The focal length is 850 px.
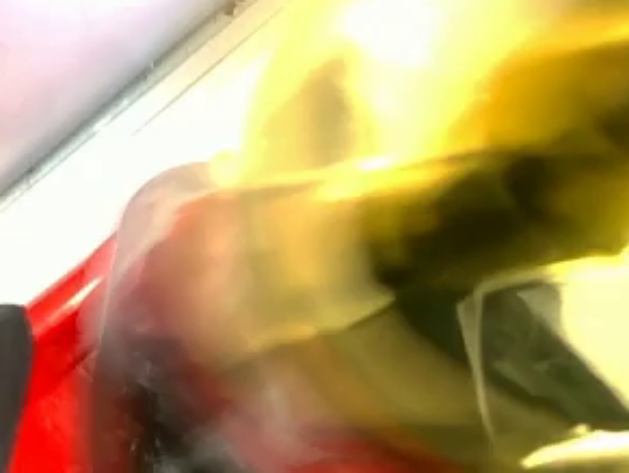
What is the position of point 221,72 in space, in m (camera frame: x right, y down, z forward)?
(-0.039, -0.068, 0.349)

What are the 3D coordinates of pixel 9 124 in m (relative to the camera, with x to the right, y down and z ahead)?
(-0.111, -0.041, 0.300)

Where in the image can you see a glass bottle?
[448,312]

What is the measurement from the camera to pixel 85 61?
1.009ft

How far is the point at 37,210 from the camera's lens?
0.319 m

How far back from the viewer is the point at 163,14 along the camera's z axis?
0.327 metres

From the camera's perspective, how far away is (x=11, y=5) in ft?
0.815

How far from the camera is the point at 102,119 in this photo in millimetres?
336

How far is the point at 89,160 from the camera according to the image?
32.9 centimetres

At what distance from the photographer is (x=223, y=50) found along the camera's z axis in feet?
1.155

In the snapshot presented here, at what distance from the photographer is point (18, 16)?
0.834ft
